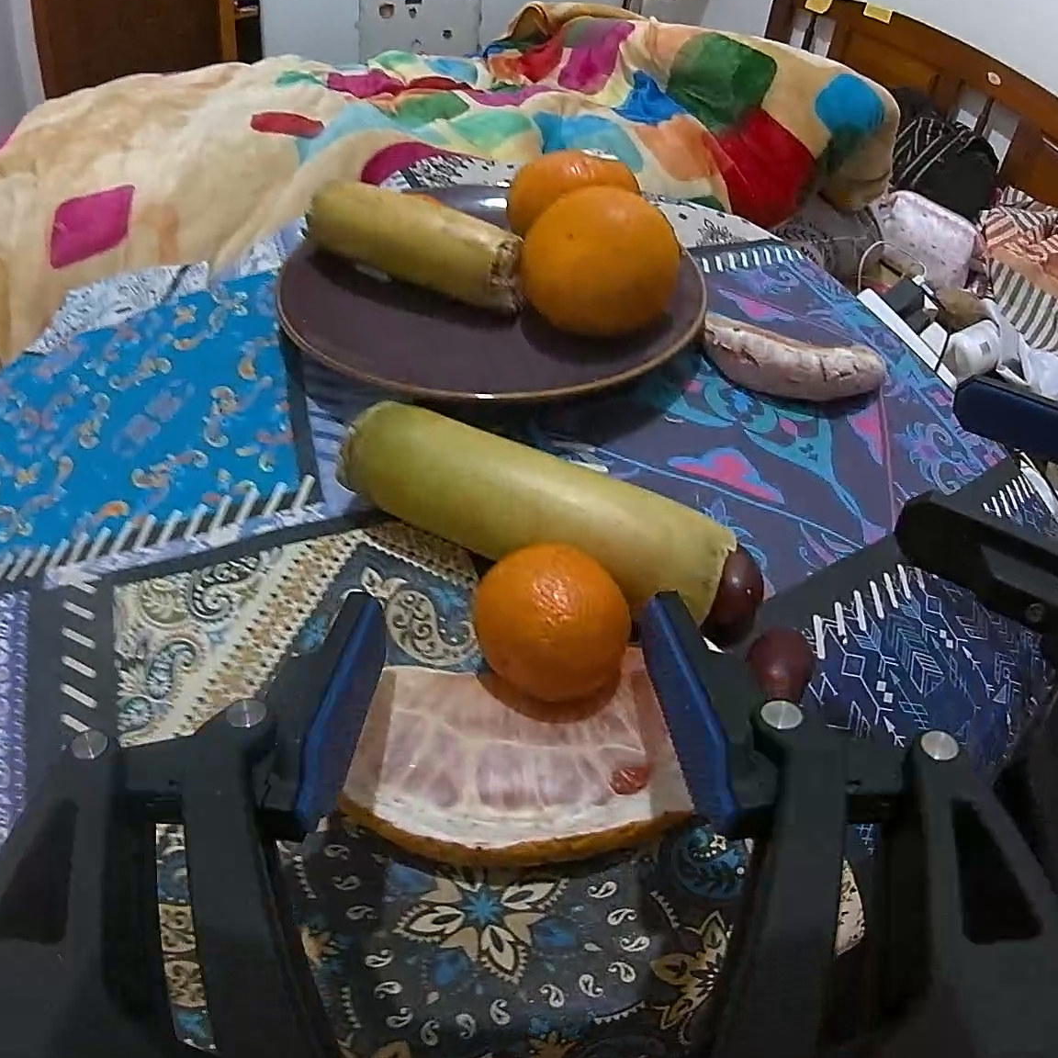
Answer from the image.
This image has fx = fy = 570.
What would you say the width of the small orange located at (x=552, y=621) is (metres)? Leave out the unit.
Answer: 0.032
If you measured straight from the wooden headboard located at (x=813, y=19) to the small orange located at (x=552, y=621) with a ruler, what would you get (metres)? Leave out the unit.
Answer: 1.766
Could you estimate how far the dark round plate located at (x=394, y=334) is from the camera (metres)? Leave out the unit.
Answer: 0.225
